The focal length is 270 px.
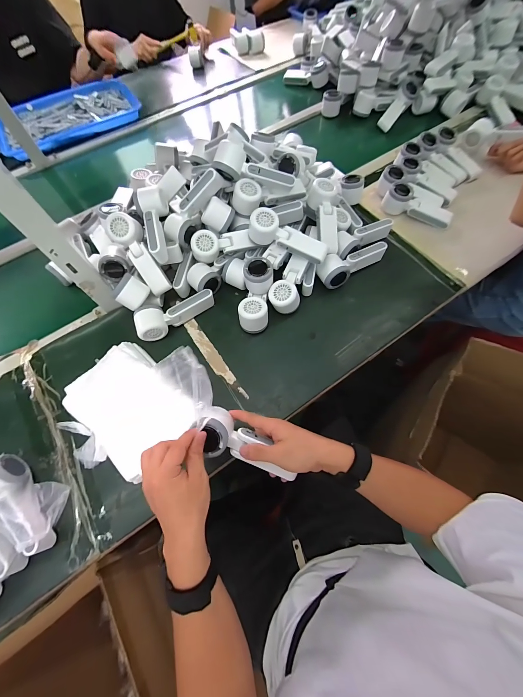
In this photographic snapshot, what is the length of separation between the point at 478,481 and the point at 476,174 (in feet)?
3.511

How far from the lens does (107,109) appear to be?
3.290ft

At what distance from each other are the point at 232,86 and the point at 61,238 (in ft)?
3.398

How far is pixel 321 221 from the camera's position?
1.886ft

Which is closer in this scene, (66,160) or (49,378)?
(49,378)

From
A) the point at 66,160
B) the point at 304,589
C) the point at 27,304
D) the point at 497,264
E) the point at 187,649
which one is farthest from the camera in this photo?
the point at 27,304

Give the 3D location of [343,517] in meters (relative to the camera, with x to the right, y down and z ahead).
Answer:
(0.165, 0.340, 0.544)

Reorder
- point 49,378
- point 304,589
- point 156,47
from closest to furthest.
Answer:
point 304,589
point 49,378
point 156,47

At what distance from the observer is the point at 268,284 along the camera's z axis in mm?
559

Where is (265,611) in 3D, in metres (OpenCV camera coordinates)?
(0.008, 0.502, 0.517)

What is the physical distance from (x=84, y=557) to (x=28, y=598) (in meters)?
0.092

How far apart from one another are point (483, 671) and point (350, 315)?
49.8cm

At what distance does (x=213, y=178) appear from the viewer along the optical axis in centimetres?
52.5

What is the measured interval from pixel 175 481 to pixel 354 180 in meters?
0.748

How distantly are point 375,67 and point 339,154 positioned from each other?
227 mm

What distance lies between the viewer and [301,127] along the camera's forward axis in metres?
0.952

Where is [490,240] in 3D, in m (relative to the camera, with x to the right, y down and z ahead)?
(0.546, -0.258, 0.647)

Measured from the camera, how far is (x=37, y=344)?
0.582m

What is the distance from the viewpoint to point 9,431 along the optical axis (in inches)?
19.90

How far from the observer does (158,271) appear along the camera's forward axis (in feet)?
1.803

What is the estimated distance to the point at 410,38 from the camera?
82.4cm

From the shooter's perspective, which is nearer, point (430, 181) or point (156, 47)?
point (430, 181)
